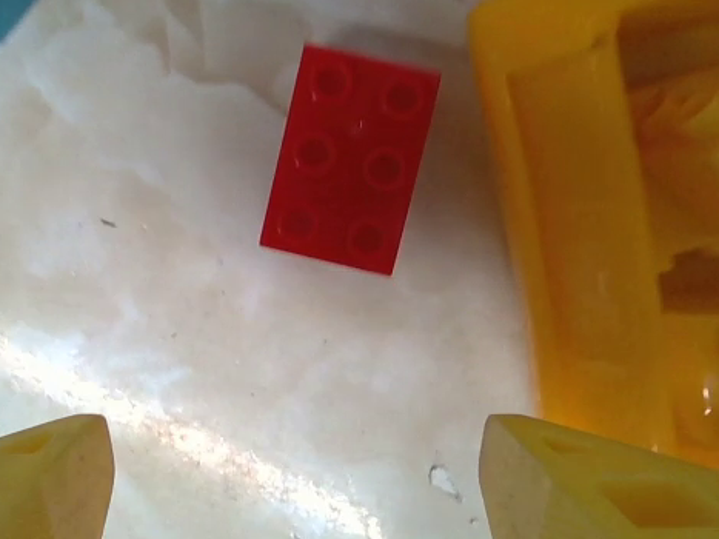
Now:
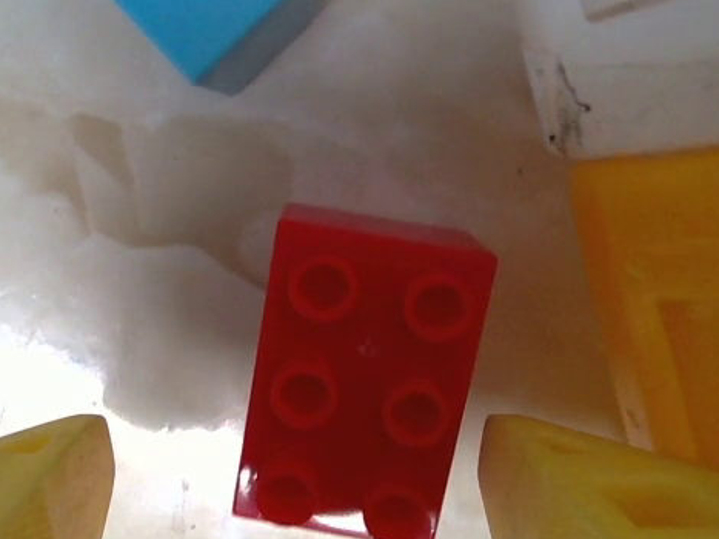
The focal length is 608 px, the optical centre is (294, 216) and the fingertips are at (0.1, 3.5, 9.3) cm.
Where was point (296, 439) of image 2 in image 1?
[306, 184]
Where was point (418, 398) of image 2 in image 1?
[385, 158]
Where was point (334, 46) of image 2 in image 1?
out of view
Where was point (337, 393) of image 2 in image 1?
[335, 154]
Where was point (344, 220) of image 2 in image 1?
[345, 54]
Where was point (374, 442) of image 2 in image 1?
[357, 189]
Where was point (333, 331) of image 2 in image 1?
[334, 113]
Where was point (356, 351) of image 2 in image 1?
[349, 132]
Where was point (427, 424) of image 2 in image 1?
[391, 176]
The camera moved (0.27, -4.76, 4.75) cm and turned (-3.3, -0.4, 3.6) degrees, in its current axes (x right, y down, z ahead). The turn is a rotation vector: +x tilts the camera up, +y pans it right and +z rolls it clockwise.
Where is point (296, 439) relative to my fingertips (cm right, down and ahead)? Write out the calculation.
In image 1: (306, 184)
Lens distortion: small
With the camera's turn undone = (306, 184) rotated by (3.3, 0.4, -3.6) degrees = (307, 148)
Disparity in y = 148 - 439 = -291 px
Pixels from centre = 148 - 216 = -68 px
Depth = (focal length * move down - pixels from centre * move ahead) / disparity = (608 * (-4.76) - (-68) * 4.75) / (-291) = (-2894.08 - (-323)) / (-291) = -2571.08 / (-291) = 8.8 cm
Right of the camera = (x - centre x) * depth / focal length = (296 - 294) * 8.8 / 608 = 0.0 cm
Down from the camera = (y - centre y) * depth / focal length = (439 - 216) * 8.8 / 608 = 3.2 cm
Offset = (right, down, depth) - fingertips = (0.0, 3.2, 8.8) - (0.1, 3.5, 9.3) = (-0.1, -0.3, -0.5) cm
Between the fingers? yes
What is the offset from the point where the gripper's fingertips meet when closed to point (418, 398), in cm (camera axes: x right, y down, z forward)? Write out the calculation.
In image 1: (385, 158)
Lens distortion: small
With the camera's turn undone = (385, 158) rotated by (3.3, 0.4, -3.6) degrees = (385, 117)
Disparity in y = 117 - 398 = -281 px
Pixels from centre = 117 - 216 = -99 px
Depth = (focal length * move down - pixels from centre * move ahead) / disparity = (608 * (-4.76) - (-99) * 4.75) / (-281) = (-2894.08 - (-470.25)) / (-281) = -2423.83 / (-281) = 8.6 cm
Right of the camera = (x - centre x) * depth / focal length = (418 - 294) * 8.6 / 608 = 1.8 cm
Down from the camera = (y - centre y) * depth / focal length = (398 - 216) * 8.6 / 608 = 2.6 cm
Offset = (right, down, depth) - fingertips = (1.8, 2.6, 8.6) - (0.1, 3.5, 9.3) = (1.7, -0.9, -0.7) cm
Between the fingers? maybe
